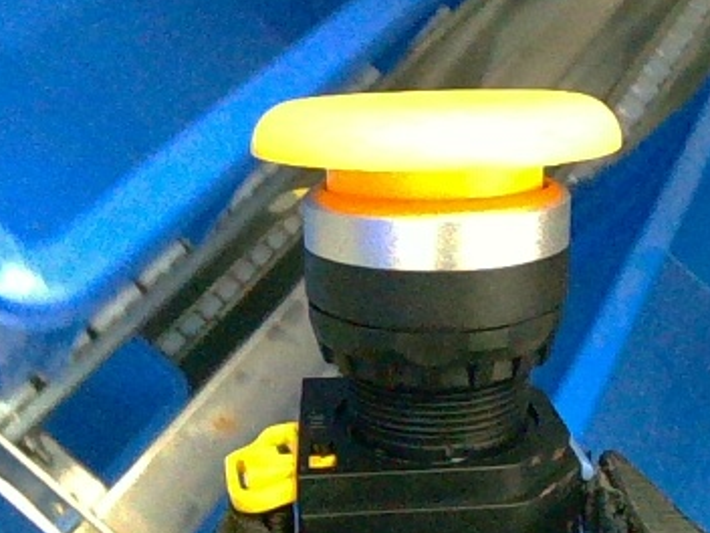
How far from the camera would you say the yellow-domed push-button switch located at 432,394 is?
3.2 inches

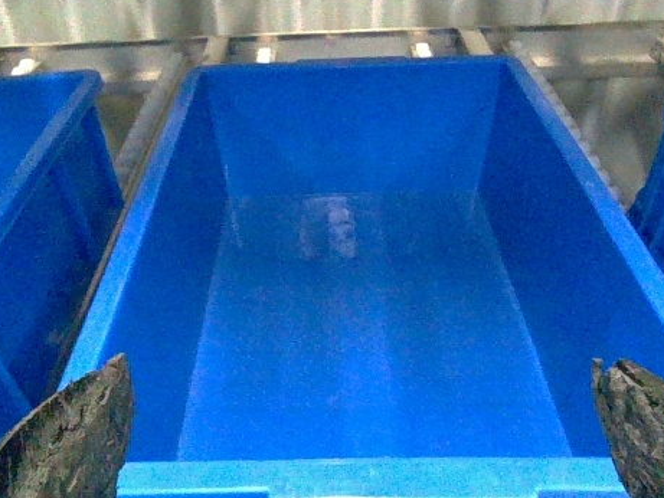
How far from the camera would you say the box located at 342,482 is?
10.0 inches

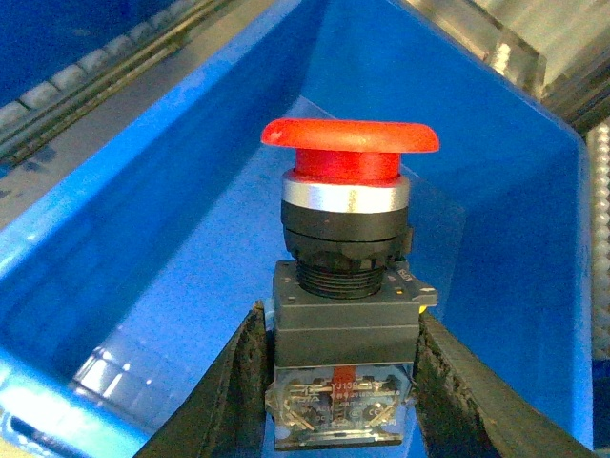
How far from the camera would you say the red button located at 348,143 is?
2.9 inches

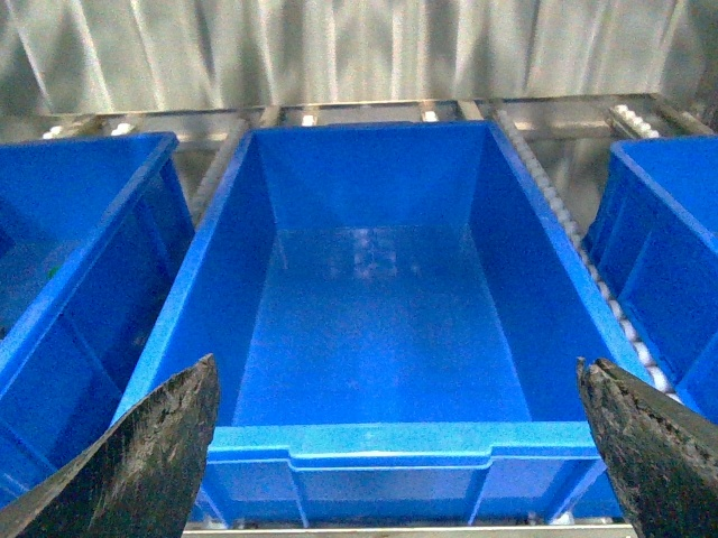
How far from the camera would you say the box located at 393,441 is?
10.7 inches

